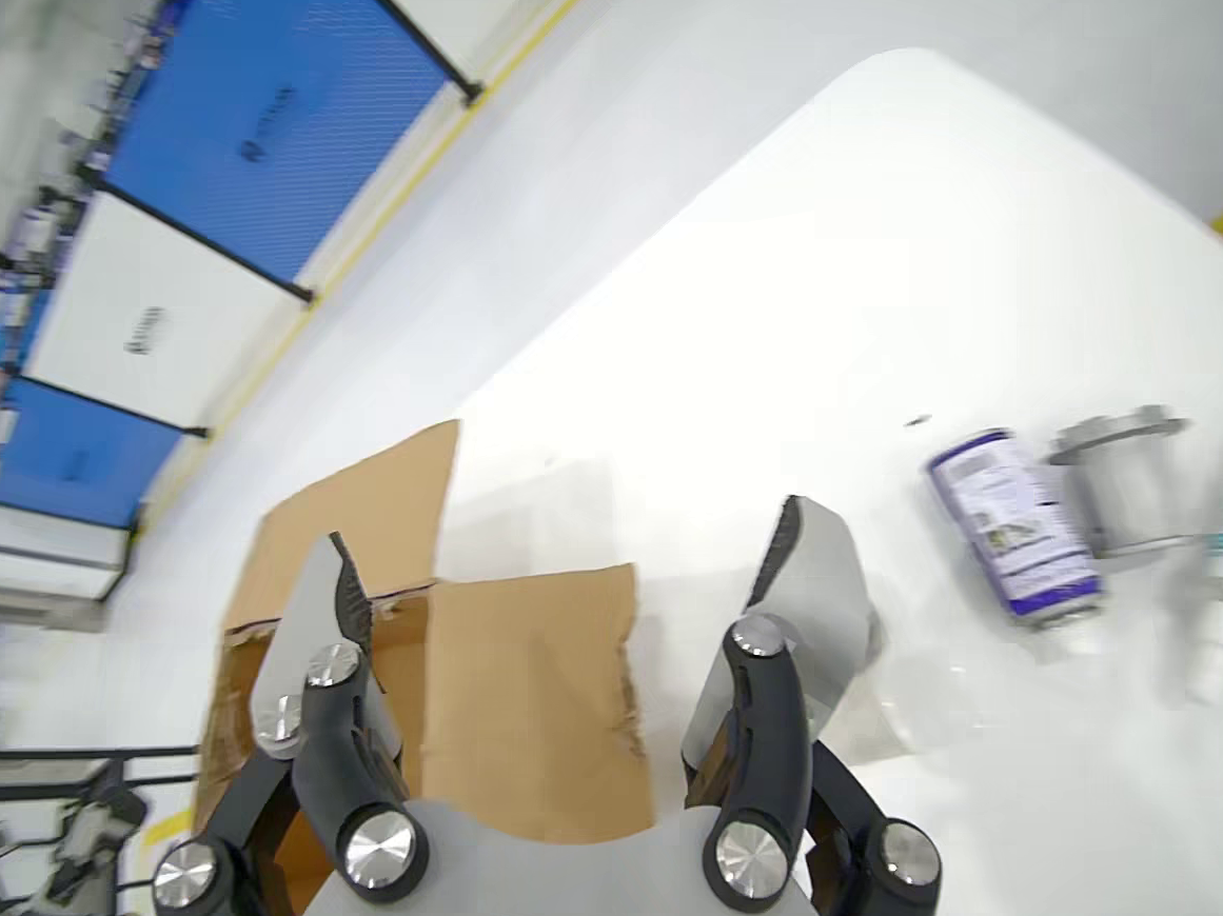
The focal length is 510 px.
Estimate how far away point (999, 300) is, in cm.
29.2
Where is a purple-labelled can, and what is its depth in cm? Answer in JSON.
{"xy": [1016, 528], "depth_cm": 22.8}
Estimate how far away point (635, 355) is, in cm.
46.4
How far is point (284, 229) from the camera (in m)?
2.577
